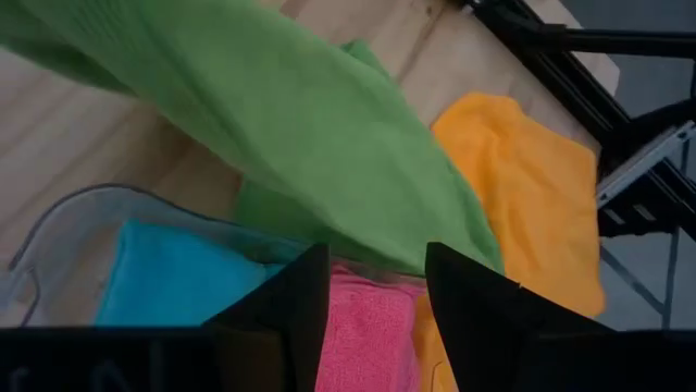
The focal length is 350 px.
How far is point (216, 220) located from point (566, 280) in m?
0.416

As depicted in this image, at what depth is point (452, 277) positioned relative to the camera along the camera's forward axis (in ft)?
0.272

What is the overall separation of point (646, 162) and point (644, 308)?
205.4 cm

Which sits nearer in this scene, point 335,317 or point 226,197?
point 335,317

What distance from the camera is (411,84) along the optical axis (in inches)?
15.77

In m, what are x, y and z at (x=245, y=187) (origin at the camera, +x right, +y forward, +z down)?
(-0.084, 0.281, -0.009)

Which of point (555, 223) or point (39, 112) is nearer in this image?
point (39, 112)

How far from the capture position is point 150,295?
8.24 inches

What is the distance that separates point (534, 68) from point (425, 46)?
19.0 centimetres

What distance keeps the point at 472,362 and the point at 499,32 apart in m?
0.518

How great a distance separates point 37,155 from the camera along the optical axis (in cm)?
23.9

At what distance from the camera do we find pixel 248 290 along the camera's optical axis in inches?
9.18

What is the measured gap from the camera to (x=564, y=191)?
1.535ft

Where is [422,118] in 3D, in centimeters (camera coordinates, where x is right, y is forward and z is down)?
(8.2, 39.8, -9.2)

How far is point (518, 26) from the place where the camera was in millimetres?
470

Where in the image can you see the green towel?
[305, 142]

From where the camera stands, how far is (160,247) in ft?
0.694

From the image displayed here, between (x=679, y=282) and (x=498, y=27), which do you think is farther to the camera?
(x=679, y=282)
